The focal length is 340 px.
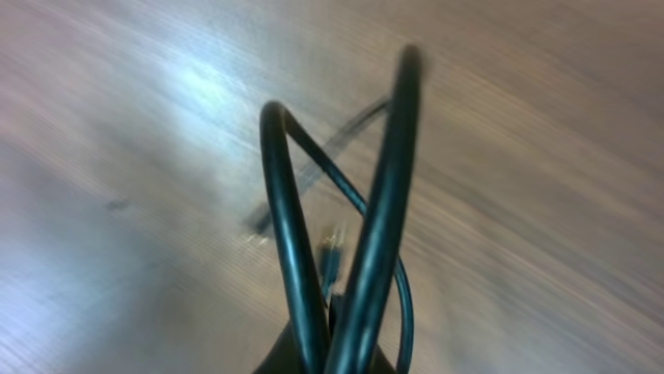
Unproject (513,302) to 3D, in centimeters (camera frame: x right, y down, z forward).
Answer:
(14.1, 8.9, 25.5)

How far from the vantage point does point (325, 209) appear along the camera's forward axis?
26.9 centimetres

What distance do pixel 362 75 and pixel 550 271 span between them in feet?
0.701

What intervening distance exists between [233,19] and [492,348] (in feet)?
1.115

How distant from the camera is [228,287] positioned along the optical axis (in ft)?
0.871

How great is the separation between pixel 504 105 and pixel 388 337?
206mm

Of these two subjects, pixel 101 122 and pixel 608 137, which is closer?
pixel 608 137

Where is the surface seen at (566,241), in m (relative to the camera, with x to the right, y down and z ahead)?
(0.184, 0.043, 0.258)

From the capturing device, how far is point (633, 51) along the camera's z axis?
27.2 centimetres

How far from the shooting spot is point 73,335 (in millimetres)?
267

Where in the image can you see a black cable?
[383, 197]

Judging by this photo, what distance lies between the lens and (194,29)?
29.2cm

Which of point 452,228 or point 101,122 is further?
point 101,122

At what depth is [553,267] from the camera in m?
0.256

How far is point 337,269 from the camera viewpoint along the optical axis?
10.34 inches

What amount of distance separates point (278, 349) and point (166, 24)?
0.318m

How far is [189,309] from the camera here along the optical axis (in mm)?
265
